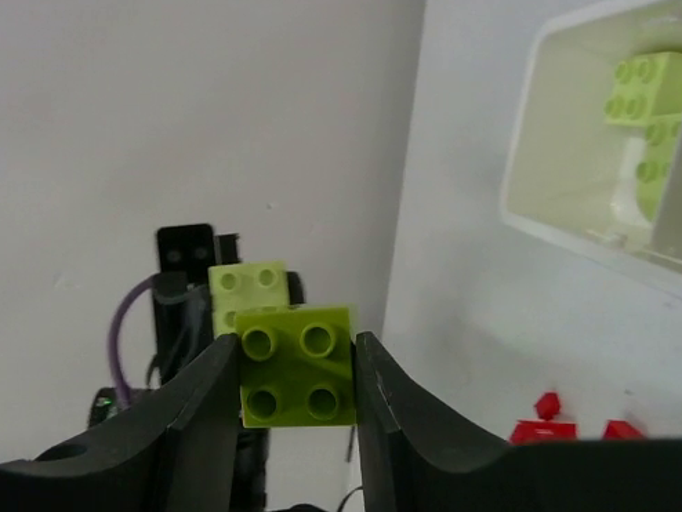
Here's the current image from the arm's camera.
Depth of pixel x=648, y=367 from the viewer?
0.258 meters
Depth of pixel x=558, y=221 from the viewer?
0.266 meters
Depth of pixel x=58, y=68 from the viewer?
0.684 meters
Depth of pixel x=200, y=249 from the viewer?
0.381 meters
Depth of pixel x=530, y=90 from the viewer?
0.275 meters
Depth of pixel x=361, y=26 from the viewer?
0.753 meters
